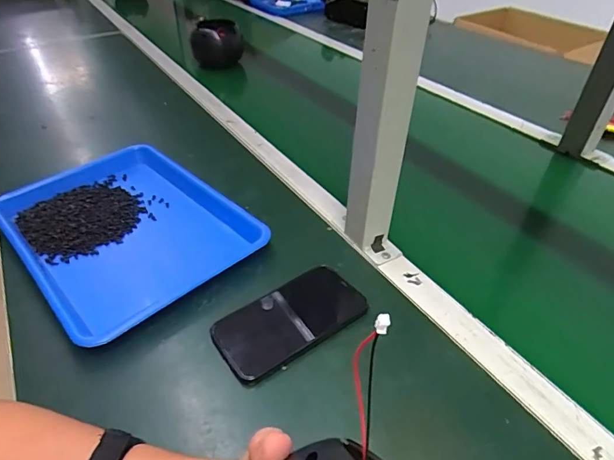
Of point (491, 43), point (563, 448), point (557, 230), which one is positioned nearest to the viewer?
point (563, 448)

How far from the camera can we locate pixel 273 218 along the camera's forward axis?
0.59 m

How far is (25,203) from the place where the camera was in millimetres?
599

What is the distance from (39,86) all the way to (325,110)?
0.79 meters

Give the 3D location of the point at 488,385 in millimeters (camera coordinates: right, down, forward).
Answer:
(167, 145, 415)

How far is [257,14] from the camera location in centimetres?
135.2

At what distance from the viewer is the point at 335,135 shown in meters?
1.02

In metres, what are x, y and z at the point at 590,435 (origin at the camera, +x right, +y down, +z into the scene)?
(0.235, 0.171, 0.380)

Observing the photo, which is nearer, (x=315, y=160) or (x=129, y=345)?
(x=129, y=345)

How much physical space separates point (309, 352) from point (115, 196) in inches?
14.95

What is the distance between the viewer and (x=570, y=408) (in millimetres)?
396

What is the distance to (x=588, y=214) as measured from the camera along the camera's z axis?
786 millimetres

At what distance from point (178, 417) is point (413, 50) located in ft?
1.29

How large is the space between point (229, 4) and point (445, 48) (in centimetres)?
71.3

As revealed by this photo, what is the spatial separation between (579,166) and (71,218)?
79.2cm

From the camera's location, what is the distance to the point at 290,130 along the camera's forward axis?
111.6 cm

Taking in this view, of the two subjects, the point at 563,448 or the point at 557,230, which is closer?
the point at 563,448

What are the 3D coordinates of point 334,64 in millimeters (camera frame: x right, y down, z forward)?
(86, -534, 1394)

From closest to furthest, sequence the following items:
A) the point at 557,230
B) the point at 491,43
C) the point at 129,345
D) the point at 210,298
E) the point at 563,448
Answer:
1. the point at 563,448
2. the point at 129,345
3. the point at 210,298
4. the point at 557,230
5. the point at 491,43

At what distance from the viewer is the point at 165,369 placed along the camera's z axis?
0.41m

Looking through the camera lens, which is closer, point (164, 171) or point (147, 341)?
point (147, 341)

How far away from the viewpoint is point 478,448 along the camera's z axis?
37.0 centimetres

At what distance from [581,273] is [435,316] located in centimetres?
51.9
